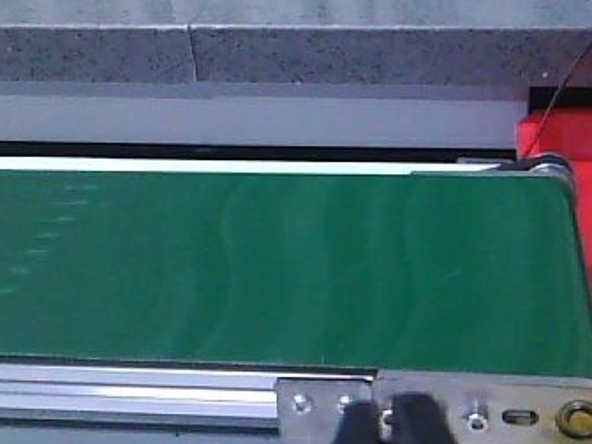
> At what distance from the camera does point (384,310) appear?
31.8 centimeters.
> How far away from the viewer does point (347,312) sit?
31.9 centimeters.
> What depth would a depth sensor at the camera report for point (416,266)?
34.3 centimeters.
